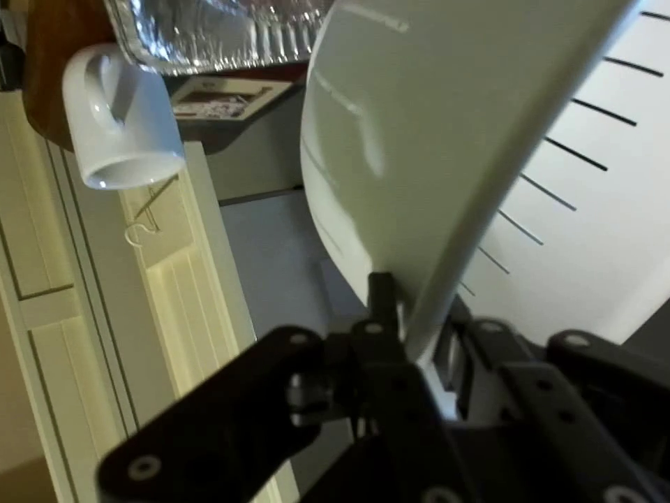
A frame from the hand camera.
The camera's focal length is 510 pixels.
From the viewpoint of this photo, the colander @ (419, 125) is 5.8 inches away.
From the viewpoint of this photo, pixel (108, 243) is 67.2 inches away.
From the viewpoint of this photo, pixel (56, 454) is 60.8 inches away.
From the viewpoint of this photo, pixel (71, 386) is 62.5 inches away.
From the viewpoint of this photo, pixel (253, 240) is 82.5 inches away.
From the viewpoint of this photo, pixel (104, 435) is 63.6 inches away.
